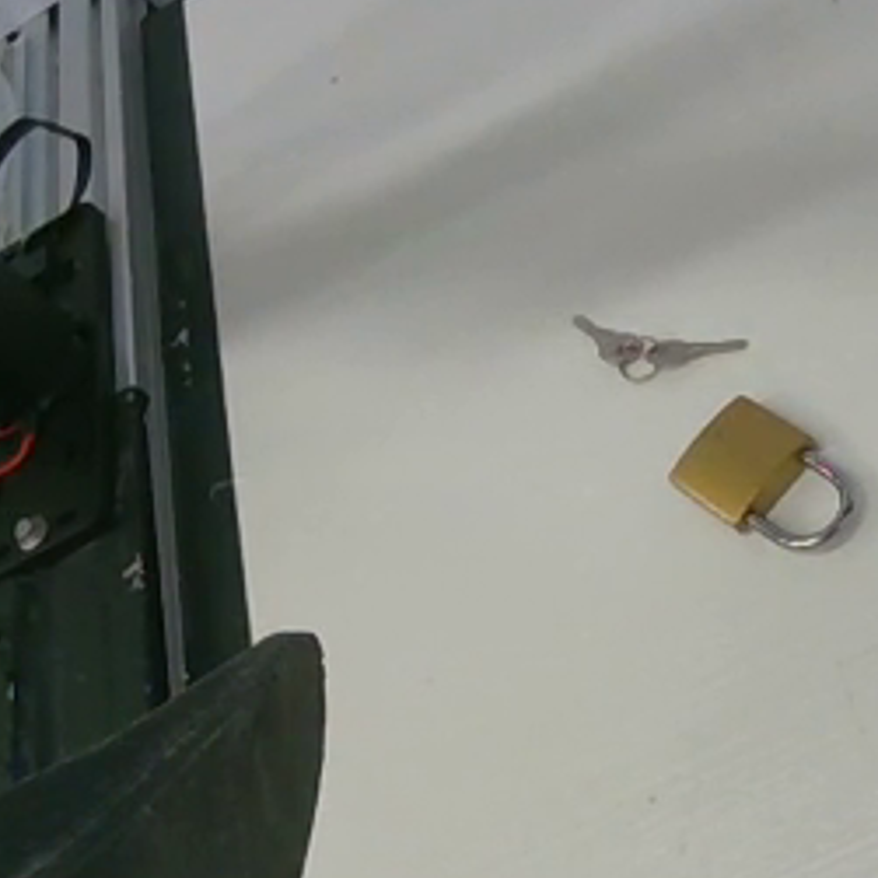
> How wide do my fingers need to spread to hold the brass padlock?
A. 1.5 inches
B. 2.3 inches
A
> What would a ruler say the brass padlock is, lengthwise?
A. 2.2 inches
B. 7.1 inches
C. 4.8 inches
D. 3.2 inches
A
